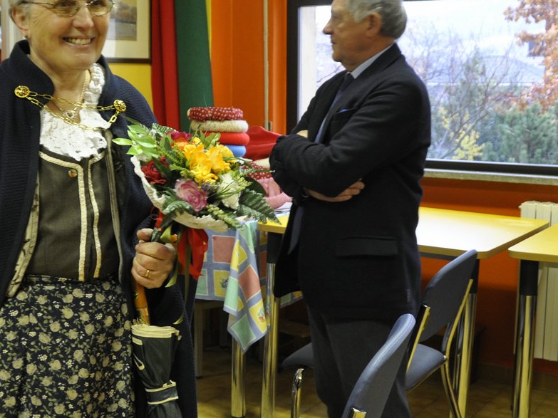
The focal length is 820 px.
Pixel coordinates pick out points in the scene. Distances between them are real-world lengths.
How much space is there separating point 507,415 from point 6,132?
9.63 feet

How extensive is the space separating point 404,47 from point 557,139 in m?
0.93

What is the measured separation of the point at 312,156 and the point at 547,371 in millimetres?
2373

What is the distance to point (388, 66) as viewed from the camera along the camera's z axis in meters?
2.47

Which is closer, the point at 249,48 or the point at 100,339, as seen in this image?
the point at 100,339

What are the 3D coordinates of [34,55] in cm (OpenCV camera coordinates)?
(-49, -31, 161)

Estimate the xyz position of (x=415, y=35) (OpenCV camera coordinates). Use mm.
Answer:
(715, -923, 4433)

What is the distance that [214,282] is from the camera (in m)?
3.60

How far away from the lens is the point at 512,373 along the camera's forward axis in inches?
166

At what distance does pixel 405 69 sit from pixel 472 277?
0.95 metres

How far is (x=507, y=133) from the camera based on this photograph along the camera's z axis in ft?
13.9

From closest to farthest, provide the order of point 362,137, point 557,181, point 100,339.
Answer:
point 100,339 → point 362,137 → point 557,181

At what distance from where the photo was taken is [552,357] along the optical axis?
4071mm

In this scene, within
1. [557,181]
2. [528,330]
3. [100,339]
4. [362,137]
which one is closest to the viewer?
[100,339]

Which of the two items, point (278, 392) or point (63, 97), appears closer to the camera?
point (63, 97)

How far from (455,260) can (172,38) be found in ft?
8.41

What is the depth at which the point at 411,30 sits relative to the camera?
175 inches

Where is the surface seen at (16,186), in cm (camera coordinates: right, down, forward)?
(-49, -4, 149)

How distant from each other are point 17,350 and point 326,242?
1.12 m

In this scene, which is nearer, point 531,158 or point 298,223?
point 298,223

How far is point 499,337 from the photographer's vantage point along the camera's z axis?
4.24 metres

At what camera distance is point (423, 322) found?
2471 millimetres

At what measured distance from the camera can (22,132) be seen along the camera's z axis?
153cm
